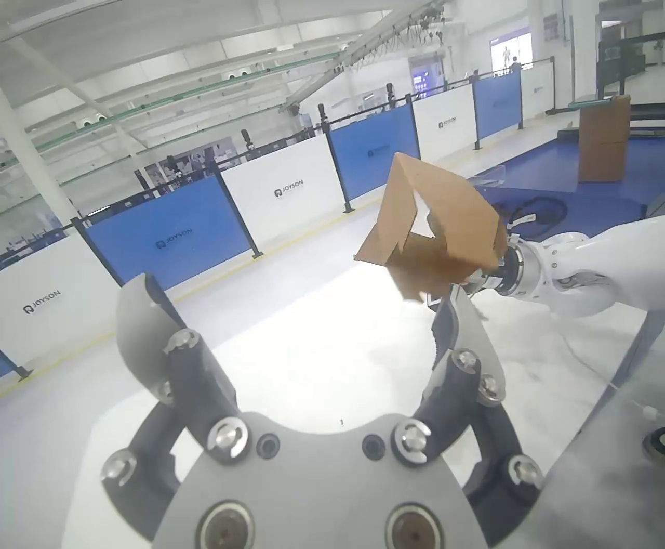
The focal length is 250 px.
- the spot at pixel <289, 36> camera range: 4.8 m
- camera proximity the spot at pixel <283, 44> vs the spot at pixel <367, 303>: the spot at pixel <367, 303>
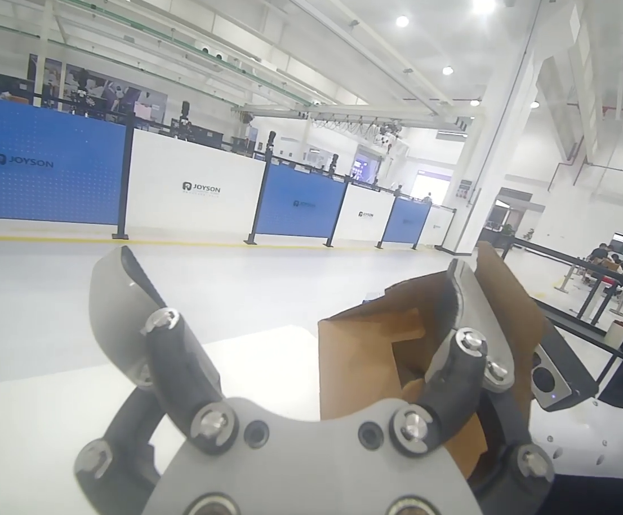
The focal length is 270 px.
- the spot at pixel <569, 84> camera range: 5.3 m
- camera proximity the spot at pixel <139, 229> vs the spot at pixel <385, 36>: the spot at pixel <139, 229>
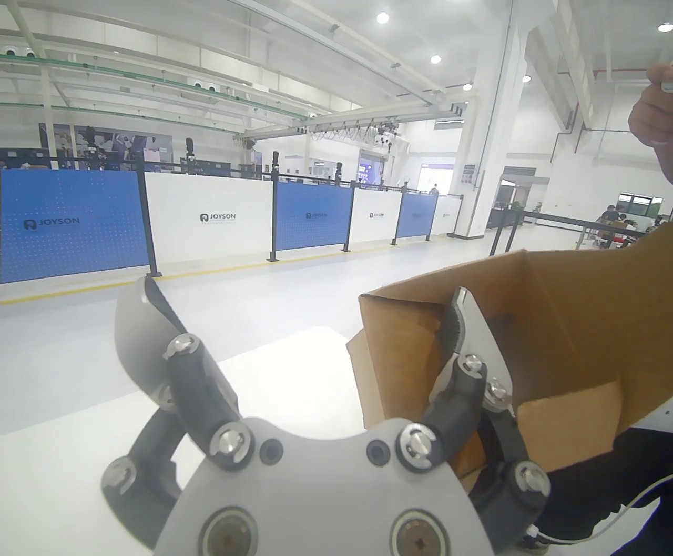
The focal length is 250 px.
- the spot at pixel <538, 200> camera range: 6.3 m
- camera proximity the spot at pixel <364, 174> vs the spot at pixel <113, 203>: the spot at pixel <113, 203>
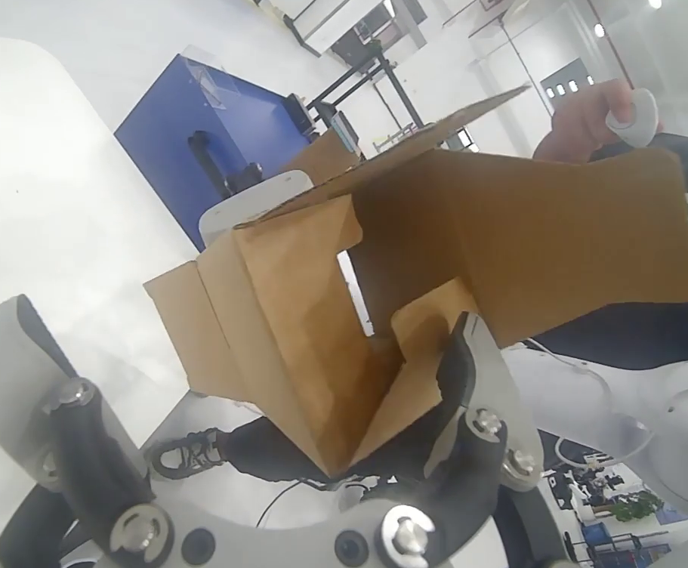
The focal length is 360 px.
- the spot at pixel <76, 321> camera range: 0.4 m
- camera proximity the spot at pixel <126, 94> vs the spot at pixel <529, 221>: the spot at pixel <529, 221>
